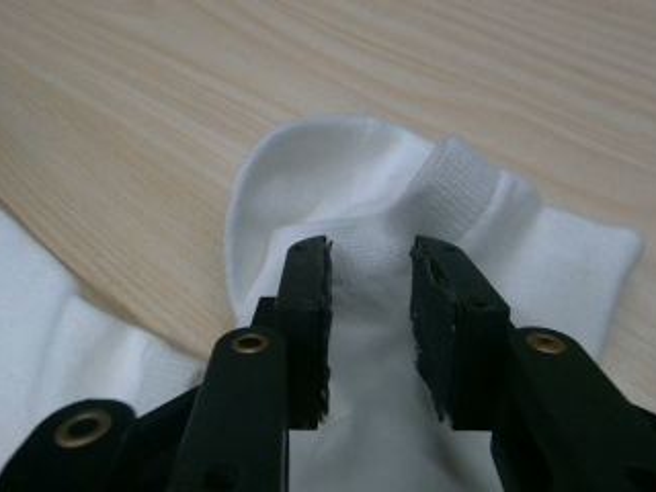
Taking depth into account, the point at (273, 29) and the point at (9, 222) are 11.5 cm apart.
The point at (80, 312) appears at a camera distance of 11.8 cm.
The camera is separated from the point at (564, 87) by 14.8 cm.
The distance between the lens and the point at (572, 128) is 14.0 cm.
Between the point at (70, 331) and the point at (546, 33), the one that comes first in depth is the point at (70, 331).
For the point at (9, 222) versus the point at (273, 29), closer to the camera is the point at (9, 222).
